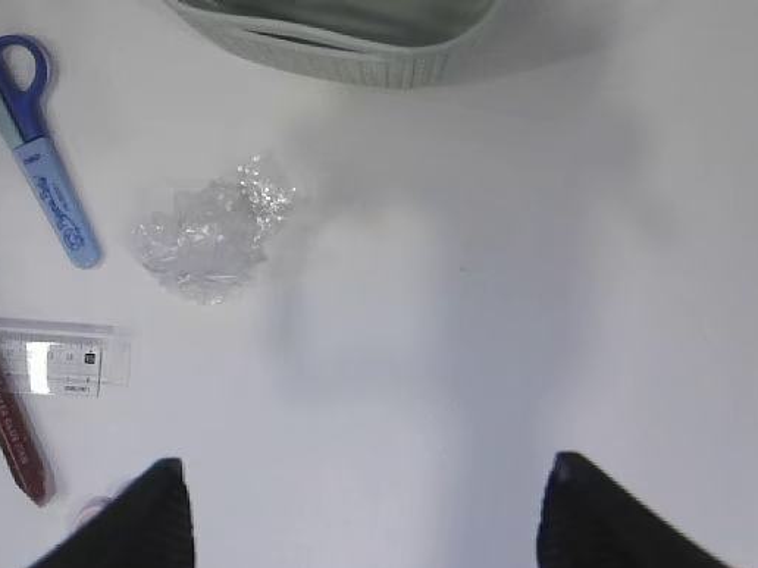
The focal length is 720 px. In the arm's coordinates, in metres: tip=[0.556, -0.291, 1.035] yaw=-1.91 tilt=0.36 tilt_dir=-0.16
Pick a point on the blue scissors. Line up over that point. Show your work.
Blue scissors: at (15, 116)
Spot straight below the gripper: (383, 340)
Gap right in the picture ≈ -0.185 m
Gap up in the picture ≈ 0.113 m
Picture right, in the arm's axes = (cos(yaw), sin(yaw)) = (cos(-1.91), sin(-1.91)) = (-0.333, -0.943)
Picture up, in the arm's axes = (-sin(yaw), cos(yaw)) = (0.943, -0.333)
Move = gap right × picture right + gap up × picture up = -0.185 × (-0.333, -0.943) + 0.113 × (0.943, -0.333) = (0.168, 0.137) m
New position = tip + move = (0.556, -0.291) + (0.168, 0.137) = (0.724, -0.154) m
Length of the move = √(0.168² + 0.137²) = 0.217 m
Lined up already (within 0.02 m)? 0.217 ≥ 0.02, so no
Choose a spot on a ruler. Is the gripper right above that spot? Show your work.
Ruler: at (50, 360)
Spot straight below the gripper: (383, 340)
Gap right in the picture ≈ -0.168 m
Gap up in the picture ≈ -0.011 m
Picture right, in the arm's axes = (cos(yaw), sin(yaw)) = (cos(-1.91), sin(-1.91)) = (-0.333, -0.943)
Picture up, in the arm's axes = (-sin(yaw), cos(yaw)) = (0.943, -0.333)
Move = gap right × picture right + gap up × picture up = -0.168 × (-0.333, -0.943) + (-0.011) × (0.943, -0.333) = (0.046, 0.162) m
New position = tip + move = (0.556, -0.291) + (0.046, 0.162) = (0.602, -0.129) m
Length of the move = √(0.046² + 0.162²) = 0.168 m
Lined up (within 0.02 m)? 0.168 ≥ 0.02, so no
